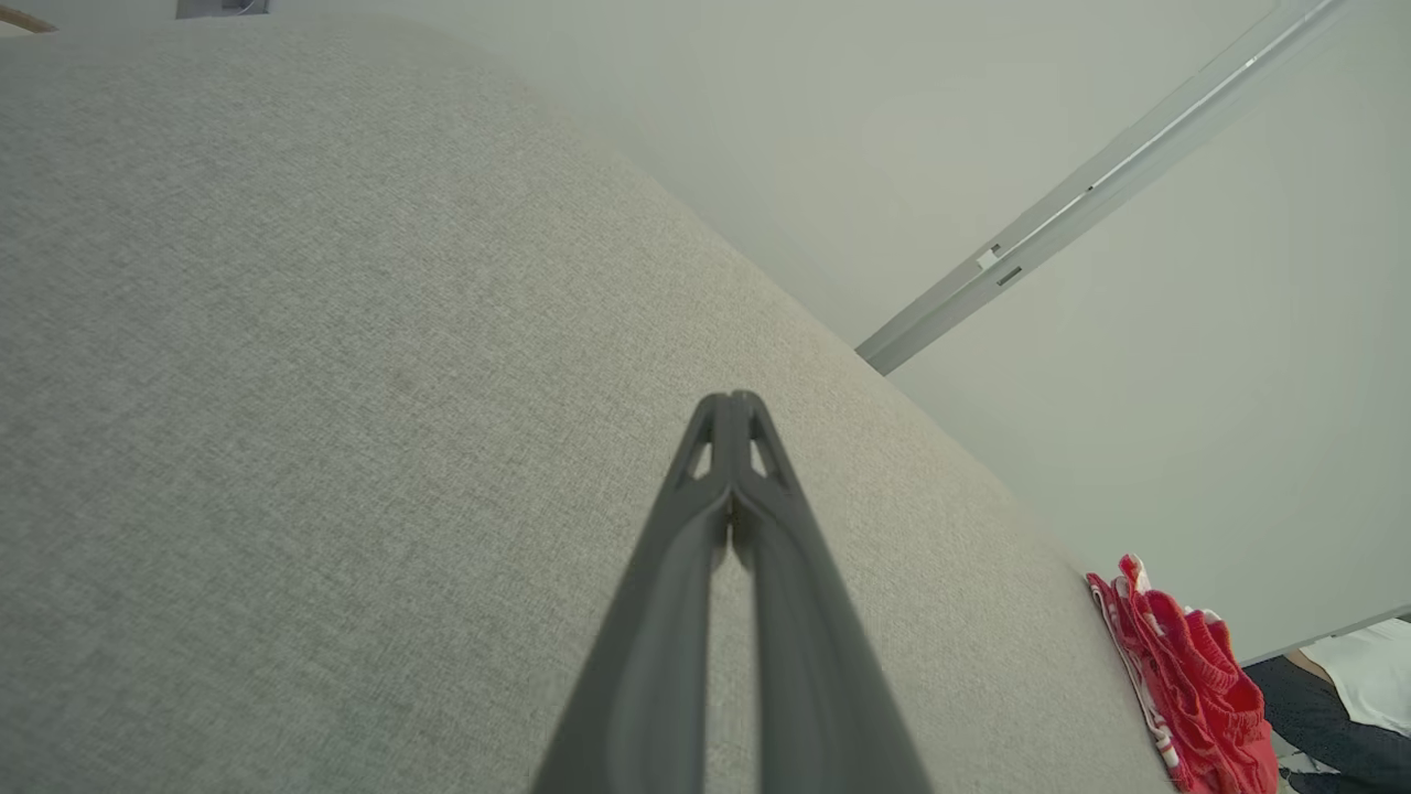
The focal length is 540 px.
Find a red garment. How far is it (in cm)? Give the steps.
Pixel: (1193, 685)
Edges: (1140, 699), (1234, 660)
Span in pixels = √((1234 - 1140)² + (699 - 660)²) = 102 px
Actual span ≈ 7.9 cm
Depth = focal length × actual span / span in pixels = 540 × 7.9 / 102 = 41.8 cm
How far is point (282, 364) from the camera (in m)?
0.177
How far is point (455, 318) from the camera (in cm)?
23.0
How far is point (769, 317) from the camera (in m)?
0.422
